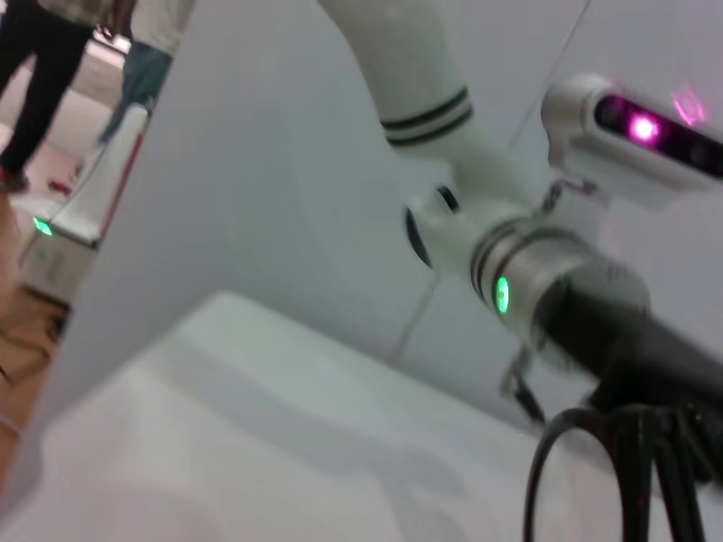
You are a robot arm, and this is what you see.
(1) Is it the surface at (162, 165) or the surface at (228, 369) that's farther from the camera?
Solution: The surface at (162, 165) is further away.
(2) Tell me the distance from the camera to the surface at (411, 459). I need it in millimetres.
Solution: Roughly 600 millimetres.
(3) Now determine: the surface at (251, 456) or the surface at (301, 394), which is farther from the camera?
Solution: The surface at (301, 394), by depth.
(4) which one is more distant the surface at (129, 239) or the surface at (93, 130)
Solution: The surface at (93, 130), it's more distant.
